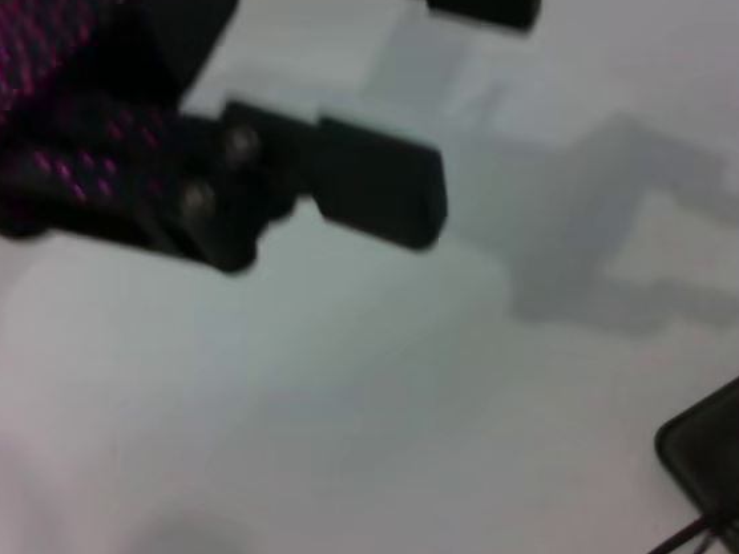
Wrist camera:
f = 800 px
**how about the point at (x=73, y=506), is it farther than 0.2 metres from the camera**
yes

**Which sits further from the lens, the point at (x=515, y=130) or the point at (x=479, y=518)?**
the point at (x=515, y=130)

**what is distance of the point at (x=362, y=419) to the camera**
0.320 metres

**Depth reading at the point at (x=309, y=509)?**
0.313 metres

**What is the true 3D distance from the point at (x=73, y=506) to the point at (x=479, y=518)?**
0.187 metres

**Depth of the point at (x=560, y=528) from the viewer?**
0.275 metres

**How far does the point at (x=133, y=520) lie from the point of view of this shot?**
0.343 metres

